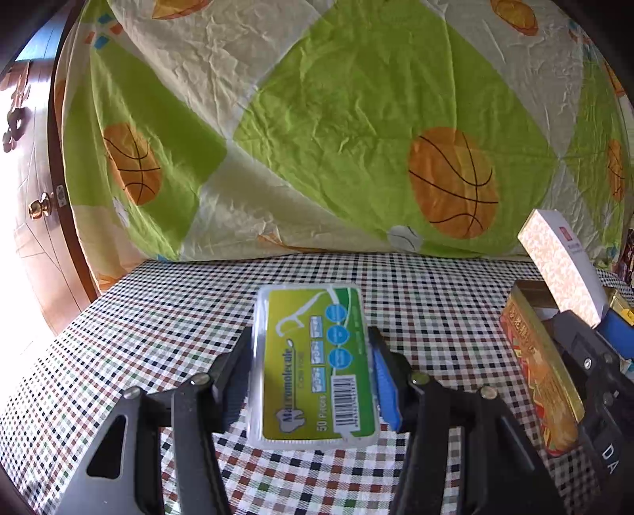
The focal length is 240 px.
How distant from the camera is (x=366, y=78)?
0.221m

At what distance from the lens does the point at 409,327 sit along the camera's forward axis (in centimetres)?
24.5

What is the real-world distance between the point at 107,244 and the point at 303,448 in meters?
0.584

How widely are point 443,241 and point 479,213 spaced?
0.075m

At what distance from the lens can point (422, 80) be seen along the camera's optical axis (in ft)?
0.689

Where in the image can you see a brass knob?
(40, 208)

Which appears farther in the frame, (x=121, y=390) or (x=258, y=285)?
(x=258, y=285)

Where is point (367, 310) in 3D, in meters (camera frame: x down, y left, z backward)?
(0.046, -0.067, -0.273)

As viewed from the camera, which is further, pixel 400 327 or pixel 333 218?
pixel 333 218

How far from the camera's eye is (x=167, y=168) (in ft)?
1.024

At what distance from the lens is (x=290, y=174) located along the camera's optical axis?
1.039ft

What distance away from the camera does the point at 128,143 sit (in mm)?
281

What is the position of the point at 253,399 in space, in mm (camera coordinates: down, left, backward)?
(50, 22, -83)

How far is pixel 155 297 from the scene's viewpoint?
0.319 meters

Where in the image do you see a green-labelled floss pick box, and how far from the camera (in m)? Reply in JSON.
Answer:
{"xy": [313, 365], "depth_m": 0.091}

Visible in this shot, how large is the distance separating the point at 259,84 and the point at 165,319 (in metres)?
0.328

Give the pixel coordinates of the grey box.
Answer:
(563, 266)

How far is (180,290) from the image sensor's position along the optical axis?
333 mm

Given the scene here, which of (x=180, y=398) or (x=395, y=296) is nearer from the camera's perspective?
(x=180, y=398)

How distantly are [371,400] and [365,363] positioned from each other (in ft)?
0.052
